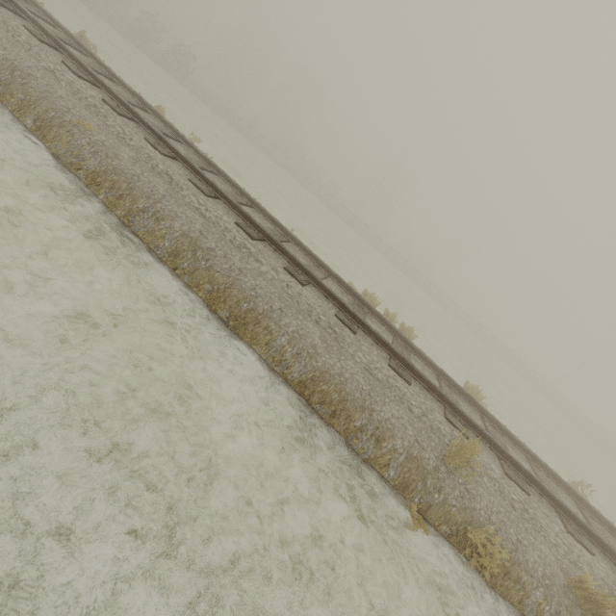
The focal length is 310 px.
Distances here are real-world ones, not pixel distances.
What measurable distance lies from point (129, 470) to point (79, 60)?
9.48 meters

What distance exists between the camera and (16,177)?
16.4 ft

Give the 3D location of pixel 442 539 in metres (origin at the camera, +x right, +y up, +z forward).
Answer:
(1.89, -3.26, 4.34)

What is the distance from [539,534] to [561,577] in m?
0.56

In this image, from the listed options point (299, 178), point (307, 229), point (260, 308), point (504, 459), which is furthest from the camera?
point (299, 178)

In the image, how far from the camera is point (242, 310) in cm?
490

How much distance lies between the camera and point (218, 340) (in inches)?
185

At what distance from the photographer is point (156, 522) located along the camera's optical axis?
2809 millimetres

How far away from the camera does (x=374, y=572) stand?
391cm

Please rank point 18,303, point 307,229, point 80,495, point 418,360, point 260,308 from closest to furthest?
point 80,495 → point 18,303 → point 260,308 → point 418,360 → point 307,229

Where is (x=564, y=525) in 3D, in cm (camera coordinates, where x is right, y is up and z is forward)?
(467, -395, 561)

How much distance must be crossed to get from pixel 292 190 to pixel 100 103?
22965 millimetres

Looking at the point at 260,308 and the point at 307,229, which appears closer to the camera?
the point at 260,308

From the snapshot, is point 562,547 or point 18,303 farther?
point 562,547

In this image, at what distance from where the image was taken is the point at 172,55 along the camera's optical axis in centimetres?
3188

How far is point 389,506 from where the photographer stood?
4.36m

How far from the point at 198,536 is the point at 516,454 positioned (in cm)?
726

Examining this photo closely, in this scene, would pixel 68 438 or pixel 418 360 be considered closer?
pixel 68 438

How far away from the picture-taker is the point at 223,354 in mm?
4652

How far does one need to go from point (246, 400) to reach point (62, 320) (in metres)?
2.51

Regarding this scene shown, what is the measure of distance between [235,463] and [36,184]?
544cm

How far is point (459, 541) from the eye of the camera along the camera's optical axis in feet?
14.3
